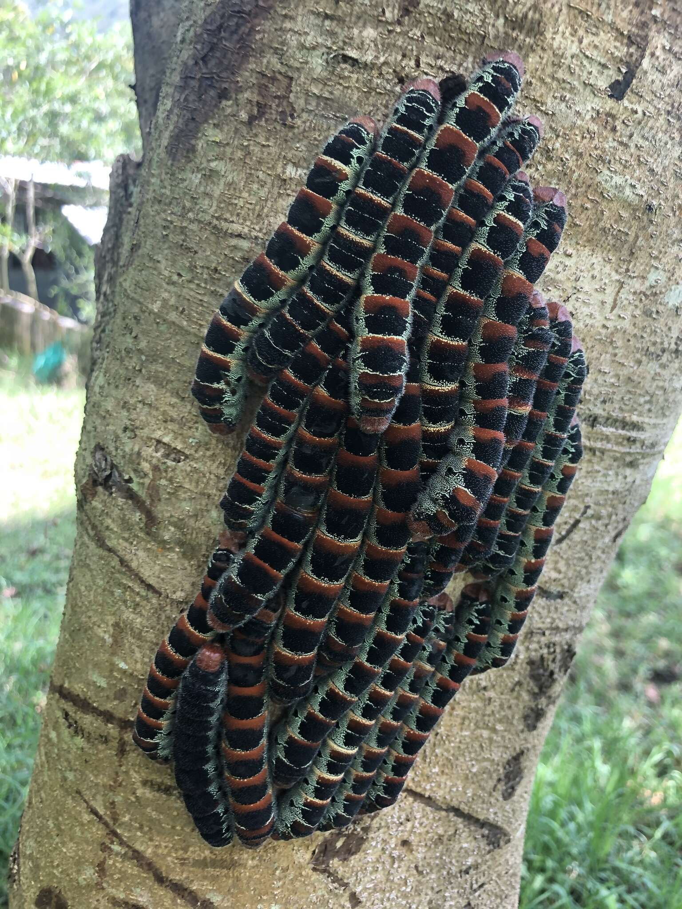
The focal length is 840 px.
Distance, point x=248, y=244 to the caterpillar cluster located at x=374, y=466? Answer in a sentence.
The real-world distance between point x=248, y=244 and the caterpillar cluster located at x=374, y=466 is approximately 6.9 cm.
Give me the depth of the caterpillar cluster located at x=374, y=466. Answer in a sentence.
Seen from the camera, the caterpillar cluster located at x=374, y=466 lies at a depth of 21.2 cm.
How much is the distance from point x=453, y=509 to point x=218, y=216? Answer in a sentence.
Measured in 3D, the distance from point x=453, y=509 to point x=218, y=216 is 10.0 cm.
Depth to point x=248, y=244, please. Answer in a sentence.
The depth of point x=248, y=244 is 22.5 cm.
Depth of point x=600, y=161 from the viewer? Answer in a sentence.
The camera is separated from point x=600, y=161 by 23.2 cm.
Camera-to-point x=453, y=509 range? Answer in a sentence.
Point x=453, y=509 appears at a camera distance of 21.3 cm.
